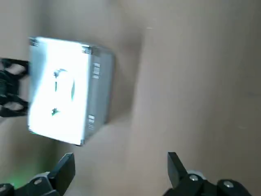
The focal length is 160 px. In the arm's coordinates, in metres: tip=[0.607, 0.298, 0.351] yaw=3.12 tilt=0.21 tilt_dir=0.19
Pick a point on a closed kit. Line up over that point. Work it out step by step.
Closed kit: at (66, 89)
Spot straight below the gripper: (151, 98)
Gap right in the picture ≈ -0.184 m
Gap up in the picture ≈ 0.042 m
Picture right, in the arm's axes = (cos(yaw), sin(yaw)) = (cos(3.12), sin(3.12)) = (-1.000, 0.022)
Picture up, in the arm's axes = (-sin(yaw), cos(yaw)) = (-0.022, -1.000)
Move = gap right * picture right + gap up * picture up = -0.184 * (-1.000, 0.022) + 0.042 * (-0.022, -1.000) = (0.183, -0.046) m
Goal = tip + move = (0.607, 0.298) + (0.183, -0.046) = (0.790, 0.252) m
Length of the move = sqrt(0.183^2 + (-0.046)^2) = 0.189 m
Lined up before moving (within 0.02 m)? 0.189 >= 0.02, so no
